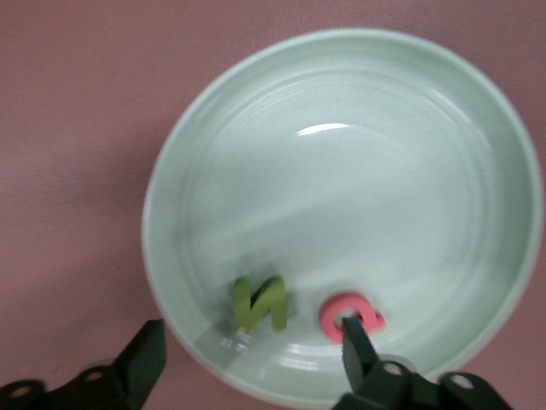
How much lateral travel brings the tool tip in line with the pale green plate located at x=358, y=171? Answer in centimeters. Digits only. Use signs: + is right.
+5.6
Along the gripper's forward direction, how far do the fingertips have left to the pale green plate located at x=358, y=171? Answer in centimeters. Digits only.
2.1
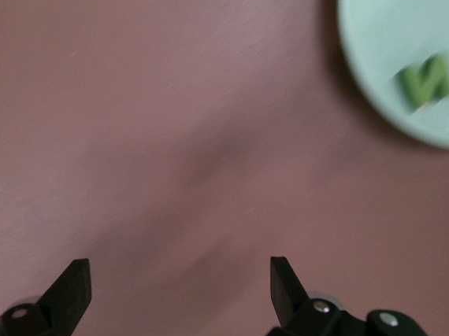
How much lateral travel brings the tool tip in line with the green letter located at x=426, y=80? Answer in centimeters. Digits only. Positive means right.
+16.9
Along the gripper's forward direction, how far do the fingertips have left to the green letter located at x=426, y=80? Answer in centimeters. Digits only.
5.8
